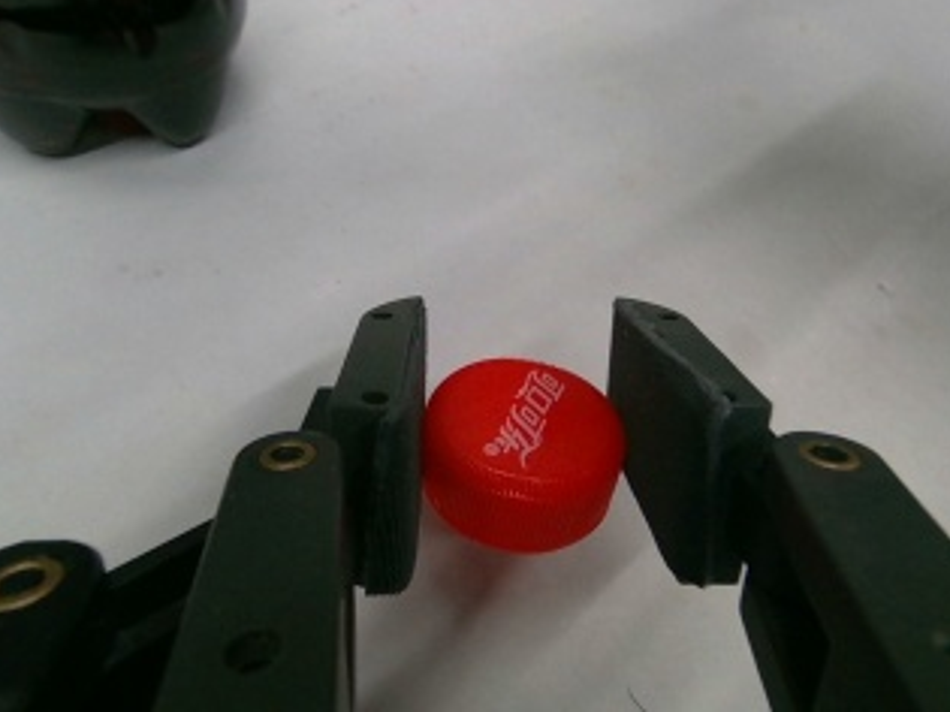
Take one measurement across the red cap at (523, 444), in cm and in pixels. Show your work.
True span ≈ 2.8 cm
Edges: (523, 360), (523, 553)
Span in the image = 553 − 360 = 193 px
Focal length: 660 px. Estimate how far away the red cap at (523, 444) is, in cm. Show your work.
Depth = focal length × true span ÷ span in the image = 660 × 2.8 ÷ 193 = 9.6 cm
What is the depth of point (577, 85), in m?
0.18
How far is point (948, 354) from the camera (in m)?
0.15
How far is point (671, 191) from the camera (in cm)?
16.5
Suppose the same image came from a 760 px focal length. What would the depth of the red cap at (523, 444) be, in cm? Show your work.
Depth = focal length × true span ÷ span in the image = 760 × 2.8 ÷ 193 = 11.0 cm
